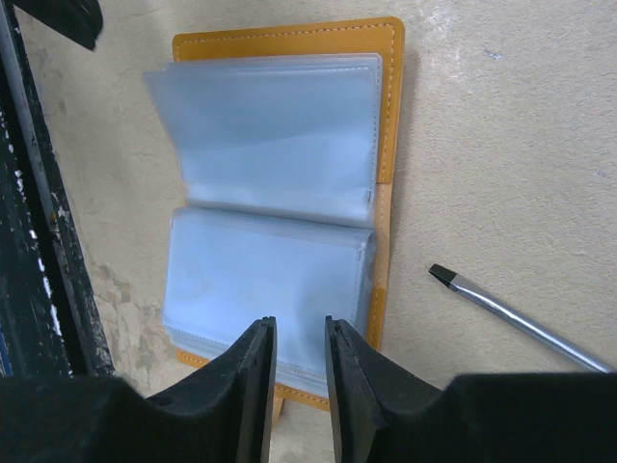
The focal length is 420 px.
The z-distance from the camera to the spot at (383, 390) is 8.0 centimetres.
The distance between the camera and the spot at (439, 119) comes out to 15.8 centimetres.
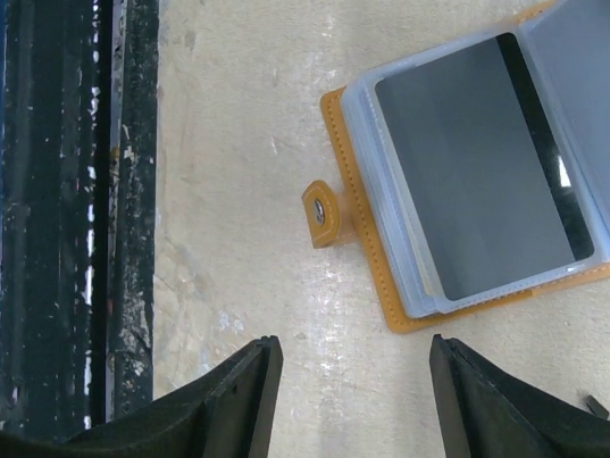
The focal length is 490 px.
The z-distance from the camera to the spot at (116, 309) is 25.9 centimetres.
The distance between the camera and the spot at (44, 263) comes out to 27.0 centimetres.
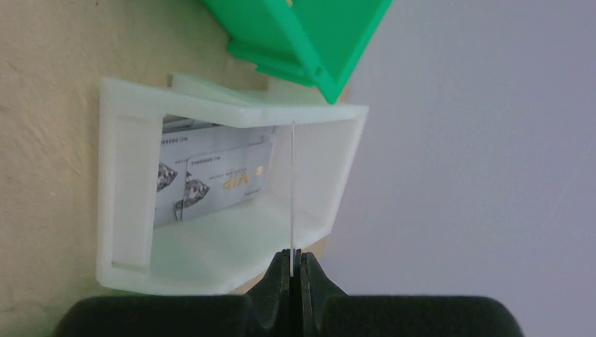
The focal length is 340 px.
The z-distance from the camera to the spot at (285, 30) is 16.6 centimetres.
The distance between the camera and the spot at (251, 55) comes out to 22.2 centimetres.
